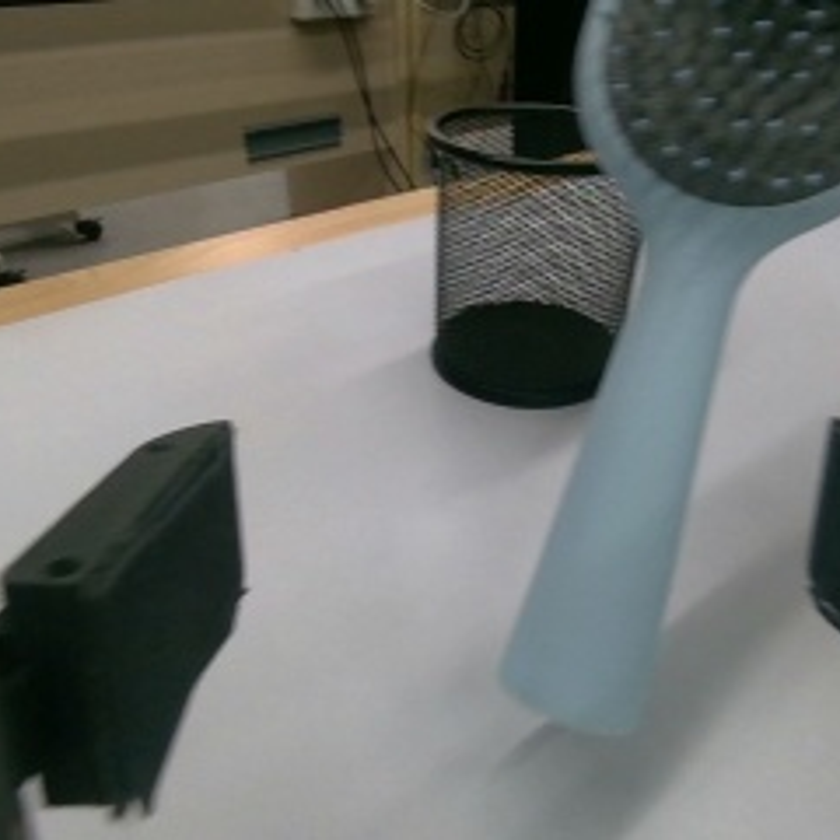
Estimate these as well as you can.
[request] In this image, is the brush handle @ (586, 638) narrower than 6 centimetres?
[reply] Yes
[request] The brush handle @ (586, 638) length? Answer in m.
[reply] 0.100 metres
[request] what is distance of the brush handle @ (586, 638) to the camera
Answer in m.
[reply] 0.149 metres
